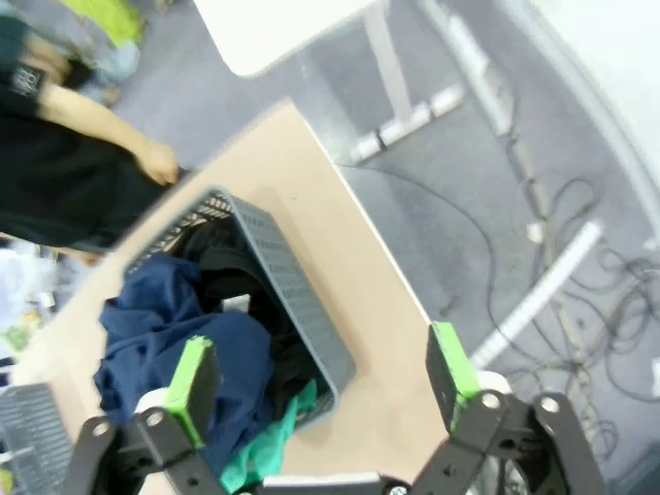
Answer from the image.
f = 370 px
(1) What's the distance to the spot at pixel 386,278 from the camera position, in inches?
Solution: 19.5 in
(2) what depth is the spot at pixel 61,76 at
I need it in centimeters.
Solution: 153.2 cm
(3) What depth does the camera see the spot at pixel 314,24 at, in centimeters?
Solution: 54.7 cm
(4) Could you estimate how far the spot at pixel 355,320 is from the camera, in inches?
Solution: 20.0 in
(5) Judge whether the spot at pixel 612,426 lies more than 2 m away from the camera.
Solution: No
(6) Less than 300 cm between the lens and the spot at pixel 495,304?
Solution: Yes
